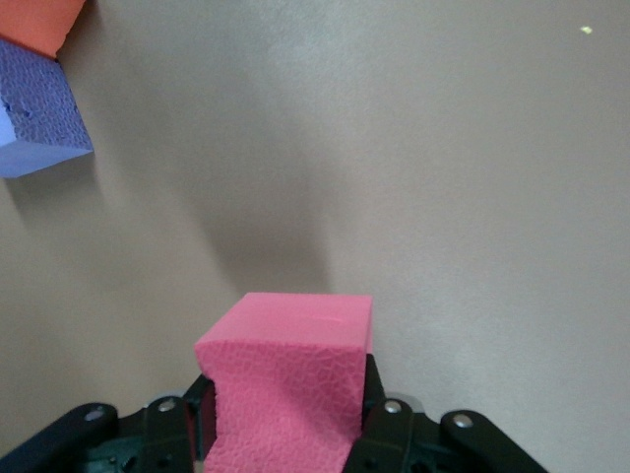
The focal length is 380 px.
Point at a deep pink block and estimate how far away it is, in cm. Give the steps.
Location: (283, 357)
Edges: (215, 382), (363, 382)
Size in the image = 363 - 215 = 148 px
Real size ≈ 5.1 cm
Depth = focal length · real size / size in the image = 380 · 5.1 / 148 = 13.1 cm
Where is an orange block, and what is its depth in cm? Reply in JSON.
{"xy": [37, 25], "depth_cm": 22.6}
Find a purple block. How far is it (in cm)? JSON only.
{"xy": [42, 128], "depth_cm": 21.7}
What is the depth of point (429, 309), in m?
0.255
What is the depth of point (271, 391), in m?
0.126
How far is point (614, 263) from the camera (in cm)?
24.2
